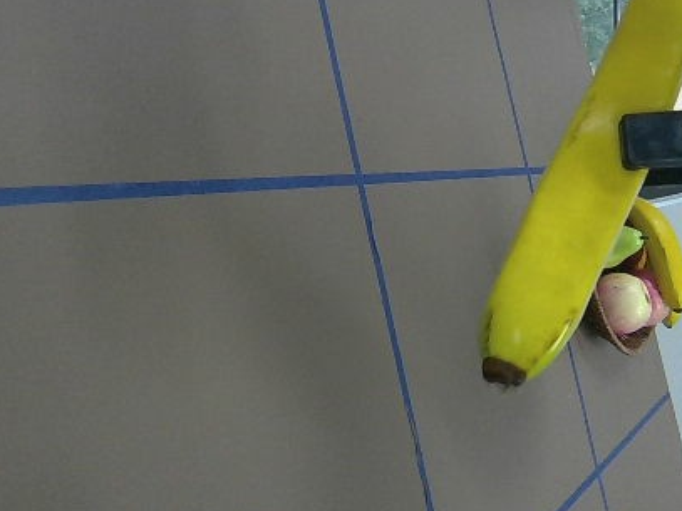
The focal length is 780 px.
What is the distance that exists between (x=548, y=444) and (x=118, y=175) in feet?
2.09

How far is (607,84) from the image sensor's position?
323mm

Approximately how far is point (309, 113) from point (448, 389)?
11.80 inches

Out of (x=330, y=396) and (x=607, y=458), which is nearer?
(x=330, y=396)

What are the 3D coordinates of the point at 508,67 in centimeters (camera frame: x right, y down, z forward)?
(22.6, -25.4, 103.8)

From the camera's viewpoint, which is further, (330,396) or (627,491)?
(627,491)

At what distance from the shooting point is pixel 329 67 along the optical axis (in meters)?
0.69

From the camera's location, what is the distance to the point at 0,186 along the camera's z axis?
0.42m

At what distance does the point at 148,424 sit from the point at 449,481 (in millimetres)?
353

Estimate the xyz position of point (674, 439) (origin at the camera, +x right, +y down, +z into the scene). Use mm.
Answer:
(555, 306, 1313)

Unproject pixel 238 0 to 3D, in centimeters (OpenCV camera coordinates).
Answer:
(-8.1, -20.3, 60.8)

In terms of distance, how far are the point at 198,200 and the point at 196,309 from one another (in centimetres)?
7.6

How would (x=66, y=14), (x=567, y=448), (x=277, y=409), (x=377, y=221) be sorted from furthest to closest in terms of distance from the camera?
1. (x=567, y=448)
2. (x=377, y=221)
3. (x=277, y=409)
4. (x=66, y=14)

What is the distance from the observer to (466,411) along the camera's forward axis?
776mm

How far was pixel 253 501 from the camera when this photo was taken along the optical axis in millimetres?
527

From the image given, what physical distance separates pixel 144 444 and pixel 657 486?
0.97 metres

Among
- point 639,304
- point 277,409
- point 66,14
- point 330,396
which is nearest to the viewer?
point 66,14

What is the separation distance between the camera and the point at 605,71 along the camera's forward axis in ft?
1.07

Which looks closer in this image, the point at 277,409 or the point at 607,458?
the point at 277,409

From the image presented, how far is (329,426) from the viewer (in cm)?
60.3

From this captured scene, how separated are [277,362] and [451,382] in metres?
0.25

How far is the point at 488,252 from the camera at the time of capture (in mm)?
886

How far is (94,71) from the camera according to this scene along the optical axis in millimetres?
482
